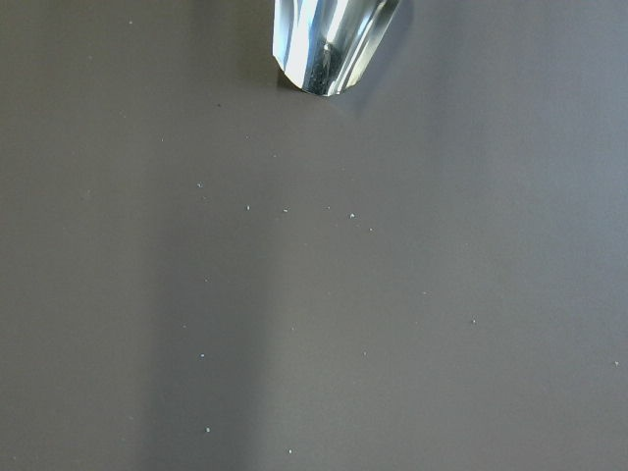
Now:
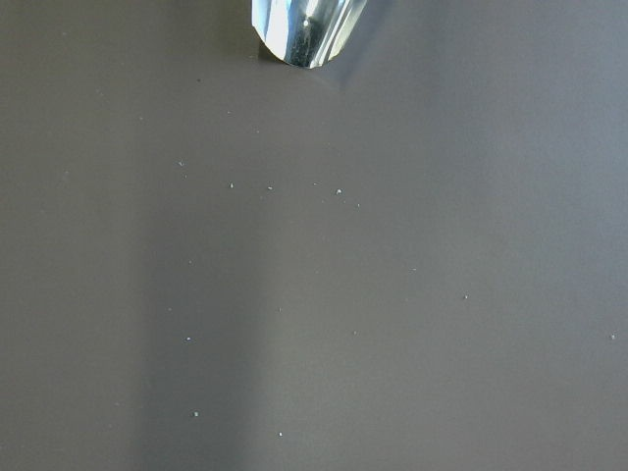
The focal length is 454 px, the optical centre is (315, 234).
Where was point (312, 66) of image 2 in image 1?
[329, 94]
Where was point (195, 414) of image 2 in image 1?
[207, 430]
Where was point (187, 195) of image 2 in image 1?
[205, 216]
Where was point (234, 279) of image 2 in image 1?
[248, 298]
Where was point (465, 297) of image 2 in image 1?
[473, 321]
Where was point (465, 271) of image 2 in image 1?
[474, 296]
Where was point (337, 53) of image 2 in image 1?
[353, 83]
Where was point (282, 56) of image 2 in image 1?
[300, 84]
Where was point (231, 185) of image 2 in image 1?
[247, 207]
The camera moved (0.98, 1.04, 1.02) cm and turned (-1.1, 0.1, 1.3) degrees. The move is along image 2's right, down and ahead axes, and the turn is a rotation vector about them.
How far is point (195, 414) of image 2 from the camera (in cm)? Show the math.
Same point in image 1: (207, 430)
Lens distortion: small
With the camera's turn undone = (207, 430) rotated by (1.1, -0.1, -1.3) degrees = (211, 422)
Shift in x = 211 - 195 = 16 px
Pixels from centre = 211 - 315 = -104 px
Depth = (focal length · move right - pixels from centre · move ahead) / shift = (454 · 0.98 - (-104) · 1.02) / 16 = (444.92 - (-106.08)) / 16 = 551 / 16 = 34.4 cm
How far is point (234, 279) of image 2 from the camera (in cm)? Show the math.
Same point in image 1: (248, 298)
Lens distortion: small
With the camera's turn undone = (248, 298) rotated by (1.1, -0.1, -1.3) degrees = (249, 291)
Shift in x = 249 - 234 = 15 px
Pixels from centre = 249 - 315 = -66 px
Depth = (focal length · move right - pixels from centre · move ahead) / shift = (454 · 0.98 - (-66) · 1.02) / 15 = (444.92 - (-67.32)) / 15 = 512.24 / 15 = 34.1 cm
